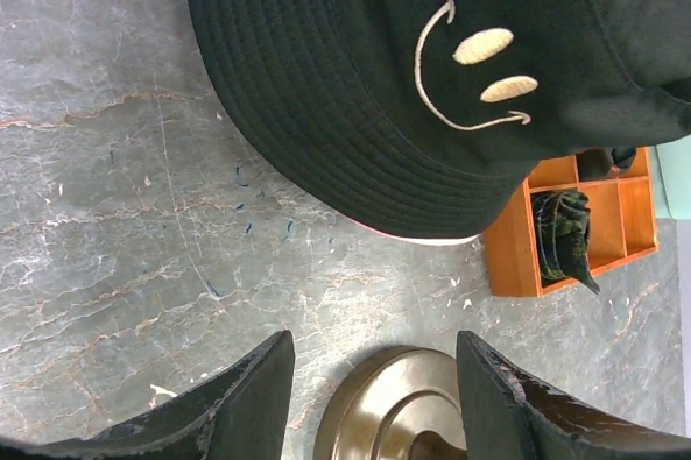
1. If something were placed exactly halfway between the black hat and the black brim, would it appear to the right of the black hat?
no
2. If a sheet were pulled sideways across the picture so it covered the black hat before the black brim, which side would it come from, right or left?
right
